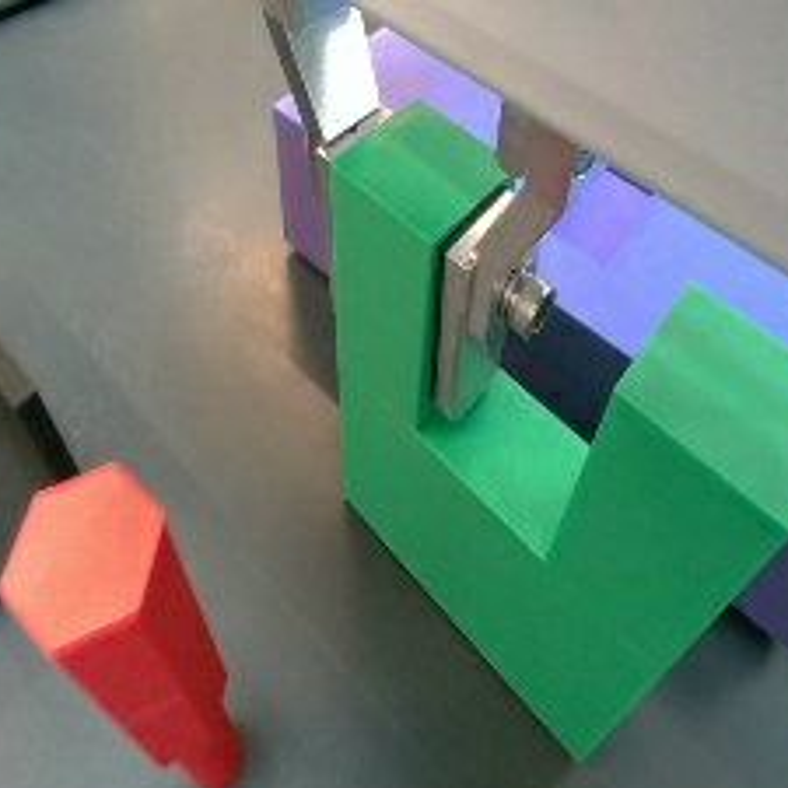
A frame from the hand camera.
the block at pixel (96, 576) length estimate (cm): 5.5
